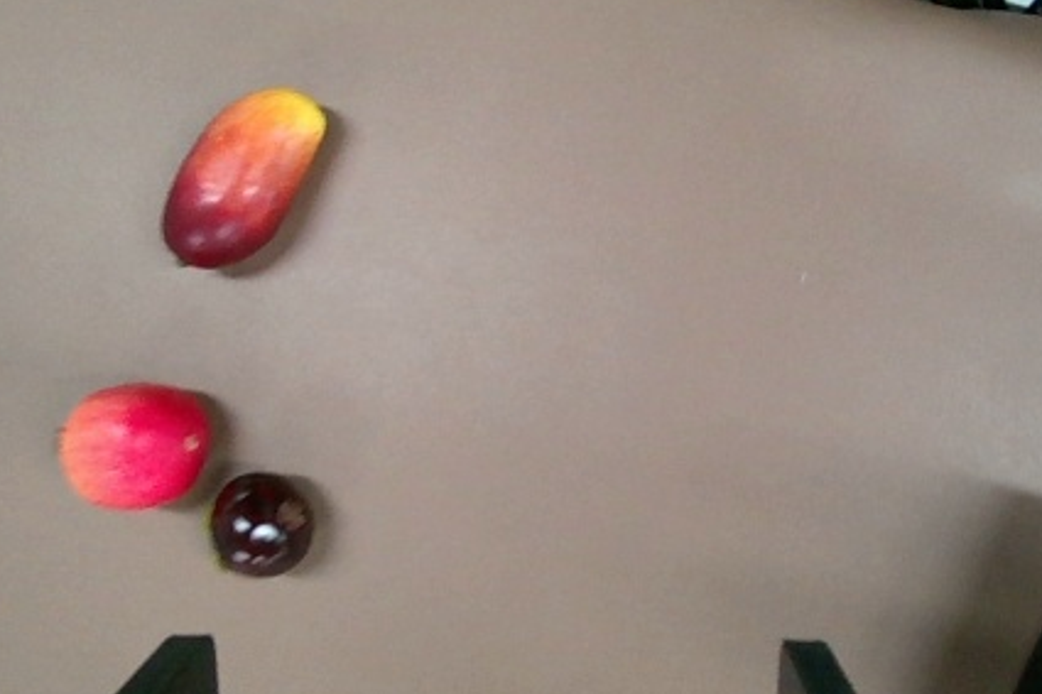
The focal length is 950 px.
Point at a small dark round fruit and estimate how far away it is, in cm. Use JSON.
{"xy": [258, 523], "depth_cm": 53.5}
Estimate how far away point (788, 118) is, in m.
0.571
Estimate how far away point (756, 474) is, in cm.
56.4
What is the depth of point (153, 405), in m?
0.537
